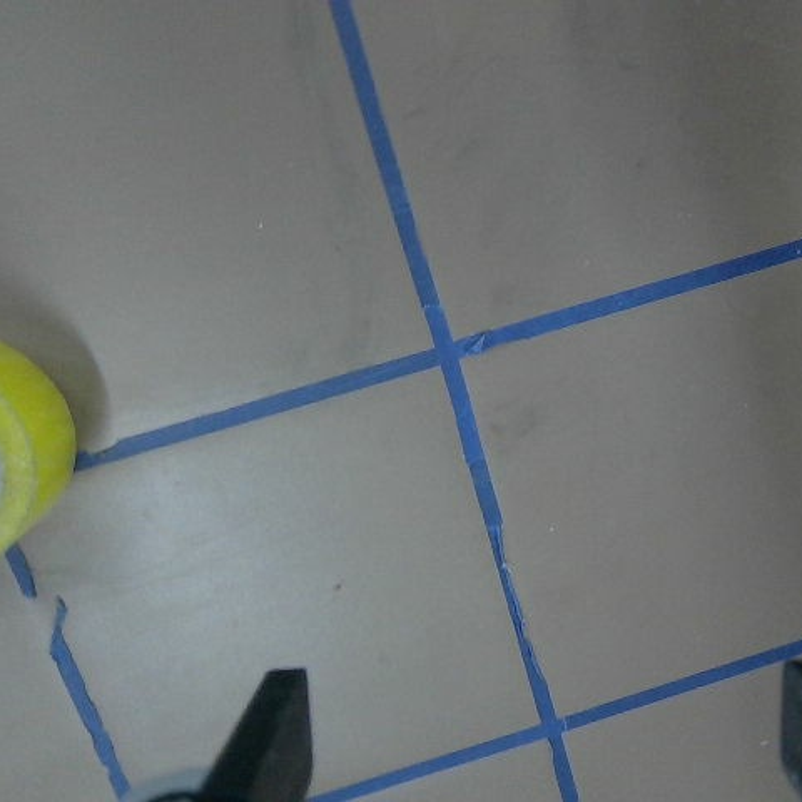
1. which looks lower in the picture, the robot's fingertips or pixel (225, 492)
the robot's fingertips
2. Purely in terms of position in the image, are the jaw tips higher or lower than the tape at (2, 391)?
lower
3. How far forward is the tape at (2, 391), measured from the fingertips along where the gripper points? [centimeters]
approximately 19.0 centimeters
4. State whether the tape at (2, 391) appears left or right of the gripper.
left
